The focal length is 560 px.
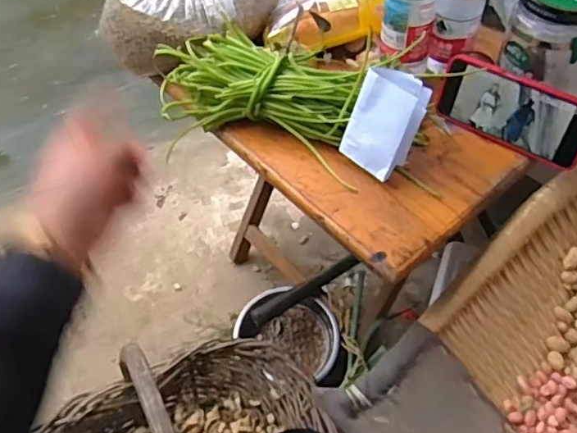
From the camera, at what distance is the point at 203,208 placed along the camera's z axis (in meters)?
1.279

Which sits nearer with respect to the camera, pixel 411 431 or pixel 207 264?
pixel 411 431

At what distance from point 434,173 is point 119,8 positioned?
43.3 cm

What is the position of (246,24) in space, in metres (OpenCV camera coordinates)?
(-0.055, -0.251, 0.700)

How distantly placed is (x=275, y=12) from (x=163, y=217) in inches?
25.61

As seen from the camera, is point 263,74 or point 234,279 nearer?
point 263,74

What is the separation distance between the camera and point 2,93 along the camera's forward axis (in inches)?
65.73

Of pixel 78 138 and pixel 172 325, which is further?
pixel 172 325

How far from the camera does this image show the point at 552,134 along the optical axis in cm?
59.8

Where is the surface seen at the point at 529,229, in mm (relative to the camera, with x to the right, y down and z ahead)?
(267, 13, 619)

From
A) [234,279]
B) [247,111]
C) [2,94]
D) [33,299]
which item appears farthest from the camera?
[2,94]

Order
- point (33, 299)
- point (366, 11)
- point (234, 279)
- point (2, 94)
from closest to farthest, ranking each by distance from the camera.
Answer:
1. point (33, 299)
2. point (366, 11)
3. point (234, 279)
4. point (2, 94)

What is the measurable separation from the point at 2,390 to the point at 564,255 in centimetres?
57.6

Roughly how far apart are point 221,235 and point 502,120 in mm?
744

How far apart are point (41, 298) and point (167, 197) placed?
99.1cm

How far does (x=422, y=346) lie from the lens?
58.9 centimetres

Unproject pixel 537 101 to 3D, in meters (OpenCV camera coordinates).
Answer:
(0.270, -0.126, 0.590)

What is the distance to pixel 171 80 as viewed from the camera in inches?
25.43

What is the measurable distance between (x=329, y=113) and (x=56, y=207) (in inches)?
13.75

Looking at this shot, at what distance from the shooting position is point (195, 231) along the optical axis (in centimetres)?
123.7

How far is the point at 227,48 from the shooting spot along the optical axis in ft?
2.090

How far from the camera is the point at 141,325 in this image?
108.7 cm

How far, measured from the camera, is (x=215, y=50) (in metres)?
0.626
